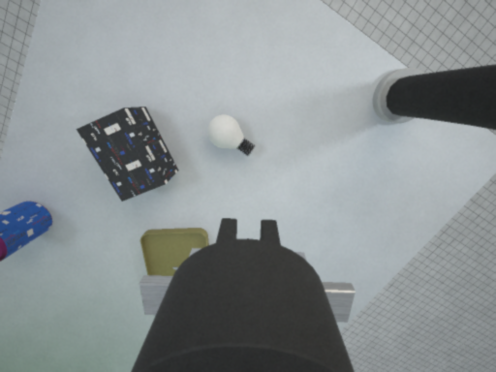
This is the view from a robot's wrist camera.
Vertically, in the tool's frame, how far is it from the tool tip's line to the box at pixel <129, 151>, in millimetres? Count up as positive.
+7

Is the bulb left or right of the gripper, and by how much, in millimetres? Positive means right.
-37

The box, left or right of the fingertips, and how much, in millimetres? Positive means right.
-189

From the camera's perspective on the wrist, up or down to point at the spot at pixel <183, 249>?
down

Are my fingertips within 220mm of the spot at pixel <201, 178>?
nope

Tell me the sideways offset of the spot at pixel <418, 106> relative to the end effector. (Unit: millimetres) Positive means right.
+232

